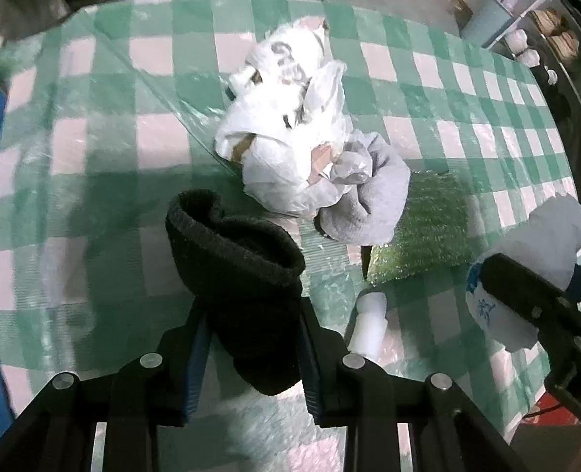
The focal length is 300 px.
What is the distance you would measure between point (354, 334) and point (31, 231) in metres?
0.190

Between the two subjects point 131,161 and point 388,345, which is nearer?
point 131,161

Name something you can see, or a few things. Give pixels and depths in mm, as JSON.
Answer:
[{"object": "small white cylinder", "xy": [370, 323], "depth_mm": 165}, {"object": "checked table", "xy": [96, 142], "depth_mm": 133}, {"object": "black sock", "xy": [236, 259], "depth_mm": 90}, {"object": "crumpled white plastic bag", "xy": [286, 133], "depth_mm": 140}, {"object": "grey sock", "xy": [374, 197], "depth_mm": 137}, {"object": "green bubble-wrap sheet", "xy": [431, 230], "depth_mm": 192}]

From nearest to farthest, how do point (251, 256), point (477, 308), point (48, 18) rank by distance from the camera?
1. point (251, 256)
2. point (477, 308)
3. point (48, 18)

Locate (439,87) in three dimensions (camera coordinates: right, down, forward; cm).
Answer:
(14.7, -13.8, 23.4)

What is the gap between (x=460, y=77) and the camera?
246mm

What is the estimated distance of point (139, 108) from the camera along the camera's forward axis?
14.7 centimetres

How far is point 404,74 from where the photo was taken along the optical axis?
22.1cm

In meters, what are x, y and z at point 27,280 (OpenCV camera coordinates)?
(-0.137, 0.025, 0.111)

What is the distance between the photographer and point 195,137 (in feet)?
0.523

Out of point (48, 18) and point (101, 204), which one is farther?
point (48, 18)

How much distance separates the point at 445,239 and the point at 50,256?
0.244 metres

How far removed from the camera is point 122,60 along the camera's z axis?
0.145 m

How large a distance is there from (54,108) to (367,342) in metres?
0.231

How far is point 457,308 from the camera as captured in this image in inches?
7.96

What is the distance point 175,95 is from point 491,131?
303mm

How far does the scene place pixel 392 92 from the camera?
0.707 ft

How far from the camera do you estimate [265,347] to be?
10.4cm
